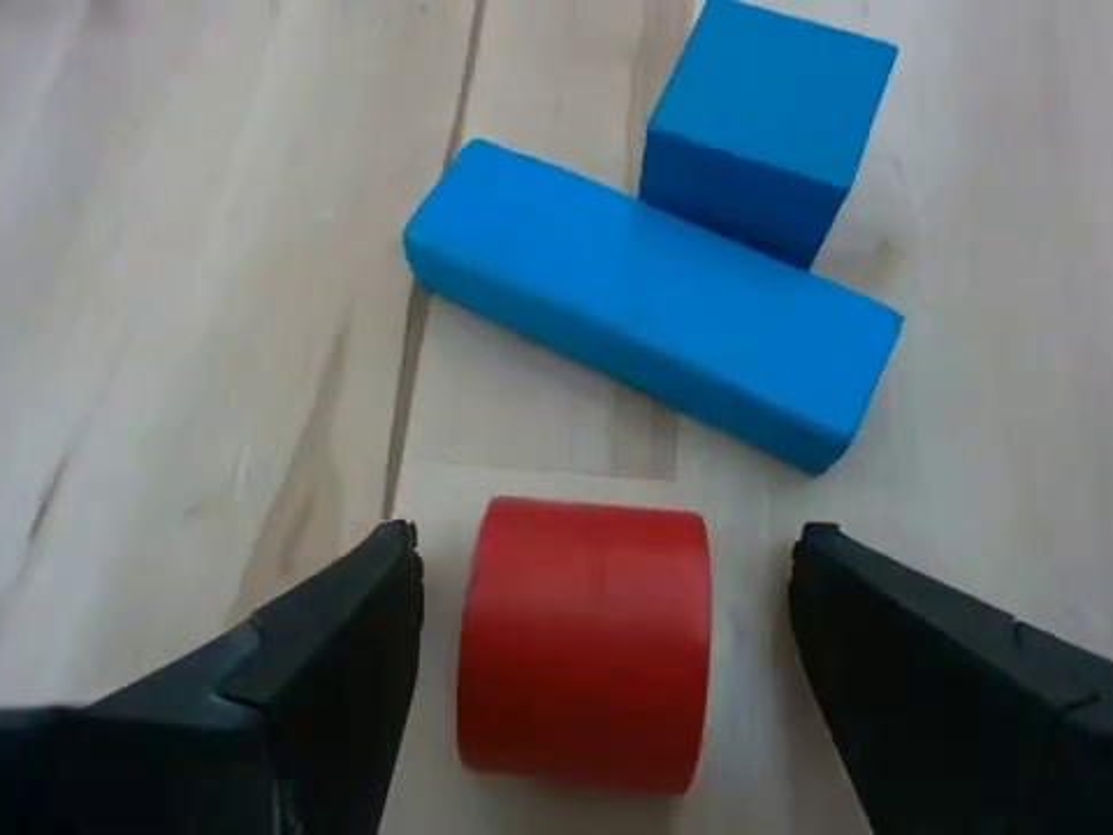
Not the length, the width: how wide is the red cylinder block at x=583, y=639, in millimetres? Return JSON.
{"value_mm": 29}
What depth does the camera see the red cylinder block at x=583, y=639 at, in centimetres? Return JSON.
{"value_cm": 8.8}
